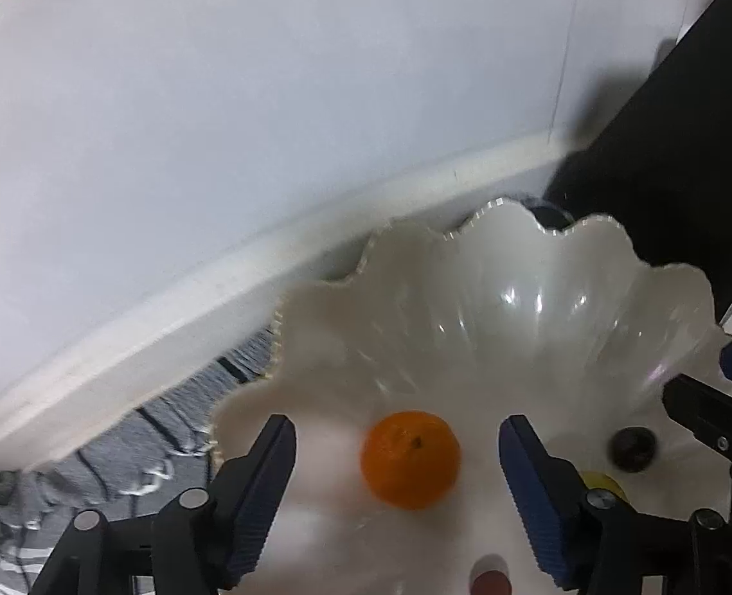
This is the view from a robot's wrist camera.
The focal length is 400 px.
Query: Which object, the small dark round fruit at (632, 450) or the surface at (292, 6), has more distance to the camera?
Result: small dark round fruit at (632, 450)
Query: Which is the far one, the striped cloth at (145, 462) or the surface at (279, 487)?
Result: striped cloth at (145, 462)
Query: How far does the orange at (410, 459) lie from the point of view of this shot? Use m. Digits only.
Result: 0.155
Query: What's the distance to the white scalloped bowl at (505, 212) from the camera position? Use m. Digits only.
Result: 0.198
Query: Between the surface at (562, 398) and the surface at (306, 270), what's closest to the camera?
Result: surface at (562, 398)
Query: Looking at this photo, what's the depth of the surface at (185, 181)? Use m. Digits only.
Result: 0.169
